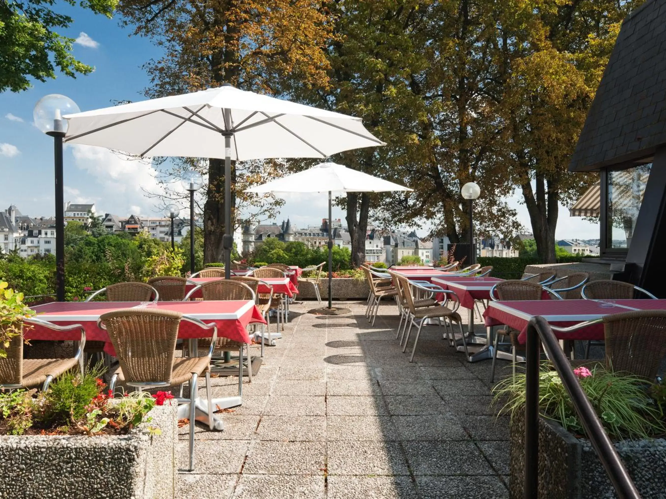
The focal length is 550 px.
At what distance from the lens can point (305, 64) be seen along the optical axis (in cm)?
1455

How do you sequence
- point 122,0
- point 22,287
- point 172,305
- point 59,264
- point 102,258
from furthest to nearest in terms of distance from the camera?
point 102,258
point 122,0
point 22,287
point 59,264
point 172,305

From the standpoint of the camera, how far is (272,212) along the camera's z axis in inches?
657

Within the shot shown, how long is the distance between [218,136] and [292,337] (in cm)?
284

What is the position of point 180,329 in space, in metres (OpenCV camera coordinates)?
(-1.04, 0.55, 3.77)

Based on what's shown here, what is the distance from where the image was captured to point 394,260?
1095 inches

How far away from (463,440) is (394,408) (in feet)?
2.61

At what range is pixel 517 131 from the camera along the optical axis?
18580 millimetres

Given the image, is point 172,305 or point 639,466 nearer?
point 639,466

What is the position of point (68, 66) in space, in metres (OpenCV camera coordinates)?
(-8.97, -6.19, 18.65)

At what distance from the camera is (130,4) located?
1504 cm

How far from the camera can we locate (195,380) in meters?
3.33

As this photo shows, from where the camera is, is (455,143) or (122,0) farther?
(455,143)

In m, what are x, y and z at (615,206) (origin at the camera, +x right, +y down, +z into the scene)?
(4.86, -0.73, 9.61)

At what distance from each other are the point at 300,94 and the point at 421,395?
15.7 m

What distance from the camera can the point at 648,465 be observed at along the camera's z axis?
2.12 meters

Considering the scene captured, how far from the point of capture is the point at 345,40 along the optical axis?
18149mm

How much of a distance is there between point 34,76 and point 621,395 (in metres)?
20.5

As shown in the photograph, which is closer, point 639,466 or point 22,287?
point 639,466

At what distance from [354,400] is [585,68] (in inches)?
635

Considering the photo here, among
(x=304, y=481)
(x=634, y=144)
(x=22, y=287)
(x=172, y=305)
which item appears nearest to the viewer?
(x=304, y=481)

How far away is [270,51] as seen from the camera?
13.9 metres

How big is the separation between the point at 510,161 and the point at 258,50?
9.53 metres
